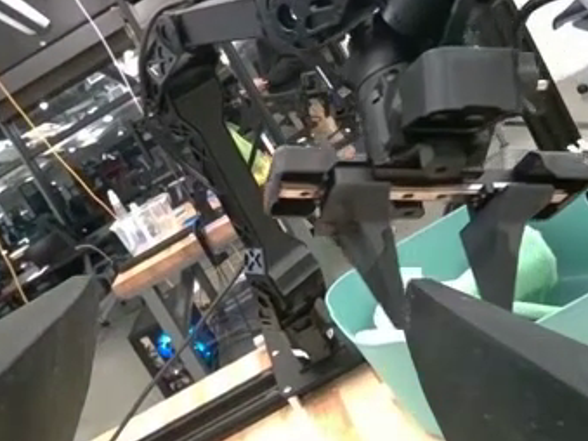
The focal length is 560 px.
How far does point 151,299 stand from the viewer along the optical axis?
189.1 cm

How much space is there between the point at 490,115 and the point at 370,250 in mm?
92

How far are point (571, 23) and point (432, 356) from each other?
433.5cm

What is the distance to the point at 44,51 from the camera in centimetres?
406.4

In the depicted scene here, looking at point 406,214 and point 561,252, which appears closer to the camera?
point 406,214

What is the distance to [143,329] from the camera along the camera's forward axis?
245.3 centimetres

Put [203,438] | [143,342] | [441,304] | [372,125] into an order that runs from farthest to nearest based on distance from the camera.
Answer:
[143,342]
[203,438]
[372,125]
[441,304]

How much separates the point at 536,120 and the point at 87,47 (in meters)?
4.102

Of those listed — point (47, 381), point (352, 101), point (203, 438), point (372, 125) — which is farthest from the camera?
point (203, 438)

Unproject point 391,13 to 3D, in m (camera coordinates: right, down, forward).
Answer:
(0.056, -0.123, 0.342)

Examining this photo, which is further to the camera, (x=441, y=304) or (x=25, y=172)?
(x=25, y=172)

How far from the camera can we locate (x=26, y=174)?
4138 millimetres

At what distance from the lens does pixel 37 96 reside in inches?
161.13

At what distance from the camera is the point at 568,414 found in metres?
0.072

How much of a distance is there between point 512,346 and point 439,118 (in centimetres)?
24.1

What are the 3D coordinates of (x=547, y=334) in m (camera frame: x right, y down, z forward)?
(0.035, 0.016, 0.085)

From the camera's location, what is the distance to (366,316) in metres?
0.616

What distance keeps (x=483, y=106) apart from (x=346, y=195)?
0.261 ft

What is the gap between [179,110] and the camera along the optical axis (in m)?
0.579

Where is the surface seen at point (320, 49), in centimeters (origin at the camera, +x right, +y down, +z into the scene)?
(1.7, -11.9, 39.6)

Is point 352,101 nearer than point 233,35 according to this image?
Yes

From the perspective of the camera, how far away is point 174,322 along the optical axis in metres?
1.977
